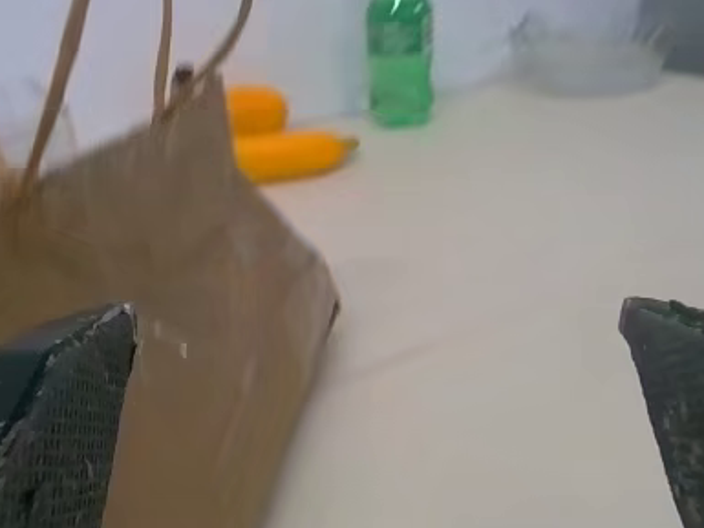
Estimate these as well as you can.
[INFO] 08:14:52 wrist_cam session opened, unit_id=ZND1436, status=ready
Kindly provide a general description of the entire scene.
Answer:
A brown bag with thin handles stands at the left of a white surface, in front of two elongated yellow-orange objects. A green bottle and a translucent, bowl-like object are located towards the back. The dark jaws of a gripper are visible at the left and right edges of the view.
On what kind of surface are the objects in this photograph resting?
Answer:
The objects are resting on a plain white or off-white surface that resembles a tabletop.
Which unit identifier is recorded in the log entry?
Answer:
The unit identifier recorded in the log entry is ZND1436.
Farther one, the spot at pixel column 8, row 443 or the spot at pixel column 128, row 185?
Answer:
The farther one is the spot at pixel column 128, row 185.
Estimate, in the real 3D scene, the distance from the spot at pixel column 447, row 366 to the spot at pixel column 10, row 242. Roughly is fine.
Answer:
About 21 centimetres.
camera to the bag at pixel column 189, row 320 distance pls
Roughly is fine.
Answer:
About 23 centimetres from the camera.
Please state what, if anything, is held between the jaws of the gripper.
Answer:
Nothing is visible between the jaws of the gripper, which appear to be open.
Out of the spot at pixel column 10, row 242 and the spot at pixel column 284, row 253, which is closer in?
Answer:
The spot at pixel column 10, row 242 is the nearer one.
